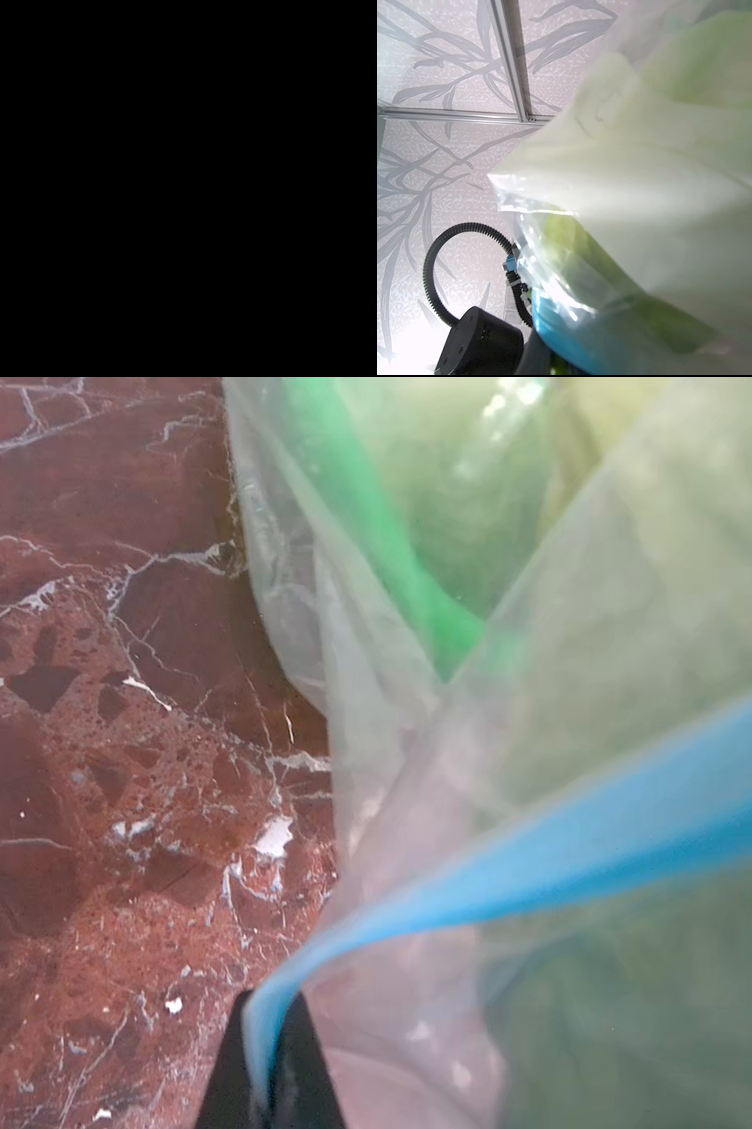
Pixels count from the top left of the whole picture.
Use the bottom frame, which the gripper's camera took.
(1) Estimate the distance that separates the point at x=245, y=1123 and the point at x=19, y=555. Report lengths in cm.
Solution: About 28cm.
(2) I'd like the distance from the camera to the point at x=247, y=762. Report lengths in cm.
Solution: About 26cm.
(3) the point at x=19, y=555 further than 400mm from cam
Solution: Nope.
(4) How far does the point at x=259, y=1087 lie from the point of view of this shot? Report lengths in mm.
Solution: About 75mm.
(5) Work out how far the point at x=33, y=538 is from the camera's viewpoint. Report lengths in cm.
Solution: About 25cm.
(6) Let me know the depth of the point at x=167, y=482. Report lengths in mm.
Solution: About 288mm.
